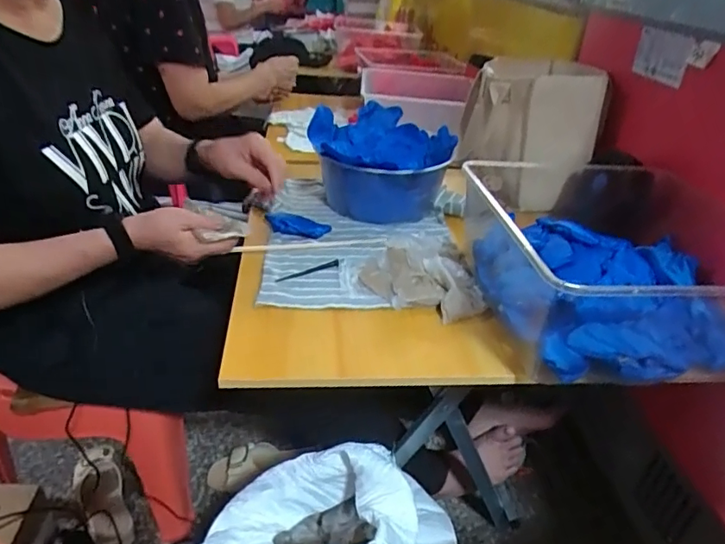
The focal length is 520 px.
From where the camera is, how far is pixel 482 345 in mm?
623

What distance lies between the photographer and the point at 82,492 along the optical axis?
3.404 ft

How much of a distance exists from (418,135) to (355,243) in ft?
1.184

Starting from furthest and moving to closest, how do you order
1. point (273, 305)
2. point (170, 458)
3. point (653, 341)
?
point (170, 458), point (273, 305), point (653, 341)

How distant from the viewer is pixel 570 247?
0.706 m

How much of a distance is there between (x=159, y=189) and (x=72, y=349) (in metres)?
0.411

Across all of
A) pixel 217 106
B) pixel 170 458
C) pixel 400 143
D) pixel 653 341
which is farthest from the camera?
pixel 217 106

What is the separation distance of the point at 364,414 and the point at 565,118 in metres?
0.694

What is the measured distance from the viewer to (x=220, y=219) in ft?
2.482

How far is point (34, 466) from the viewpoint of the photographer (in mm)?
1156

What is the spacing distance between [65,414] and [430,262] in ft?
2.006

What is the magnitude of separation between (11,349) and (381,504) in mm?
549

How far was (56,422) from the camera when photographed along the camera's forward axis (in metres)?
0.821

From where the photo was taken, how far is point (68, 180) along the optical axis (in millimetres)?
768

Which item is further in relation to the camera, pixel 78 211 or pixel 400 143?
pixel 400 143

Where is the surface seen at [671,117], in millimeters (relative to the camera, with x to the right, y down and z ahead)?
(554, -276, 938)

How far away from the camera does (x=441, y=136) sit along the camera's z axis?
1.007 m

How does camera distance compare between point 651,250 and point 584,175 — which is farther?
point 584,175

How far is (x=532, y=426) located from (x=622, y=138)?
2.026 feet

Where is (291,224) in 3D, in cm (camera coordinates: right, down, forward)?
(-11.2, -7.4, 82.8)

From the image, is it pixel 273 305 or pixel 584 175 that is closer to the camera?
pixel 273 305

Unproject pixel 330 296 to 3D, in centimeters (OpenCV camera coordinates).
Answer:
(-4.0, 3.1, 67.1)

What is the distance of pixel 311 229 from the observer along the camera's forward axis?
82.7 centimetres
